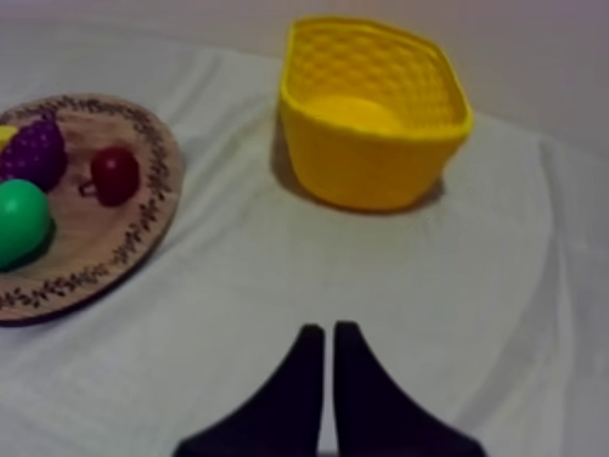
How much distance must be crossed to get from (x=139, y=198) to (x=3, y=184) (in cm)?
12.9

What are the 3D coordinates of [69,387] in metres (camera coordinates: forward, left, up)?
(0.297, 0.171, -0.113)

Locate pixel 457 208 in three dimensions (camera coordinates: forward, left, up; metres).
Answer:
(0.472, -0.158, 0.021)

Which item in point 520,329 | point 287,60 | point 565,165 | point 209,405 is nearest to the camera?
point 209,405

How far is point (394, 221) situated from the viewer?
1.467 feet

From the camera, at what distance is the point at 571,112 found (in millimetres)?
574

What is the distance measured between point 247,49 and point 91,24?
26.0 cm

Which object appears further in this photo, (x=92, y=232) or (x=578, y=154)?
(x=578, y=154)

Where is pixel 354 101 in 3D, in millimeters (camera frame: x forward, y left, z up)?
(570, -60, 157)

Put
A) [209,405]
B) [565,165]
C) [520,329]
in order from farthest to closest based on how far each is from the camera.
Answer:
[565,165] > [520,329] > [209,405]

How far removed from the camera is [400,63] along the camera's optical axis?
0.536 m

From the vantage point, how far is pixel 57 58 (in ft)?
1.890

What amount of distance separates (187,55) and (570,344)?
58.0 cm

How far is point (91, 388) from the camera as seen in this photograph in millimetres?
300

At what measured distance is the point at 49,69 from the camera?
55.8cm

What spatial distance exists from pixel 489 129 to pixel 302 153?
306 millimetres

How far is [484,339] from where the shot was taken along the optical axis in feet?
1.209

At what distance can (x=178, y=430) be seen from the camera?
291mm

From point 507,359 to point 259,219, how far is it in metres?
0.249

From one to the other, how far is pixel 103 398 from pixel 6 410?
3.11 inches

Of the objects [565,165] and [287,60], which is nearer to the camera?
[287,60]

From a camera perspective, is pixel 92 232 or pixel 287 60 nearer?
pixel 92 232

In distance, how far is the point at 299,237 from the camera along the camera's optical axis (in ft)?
1.375
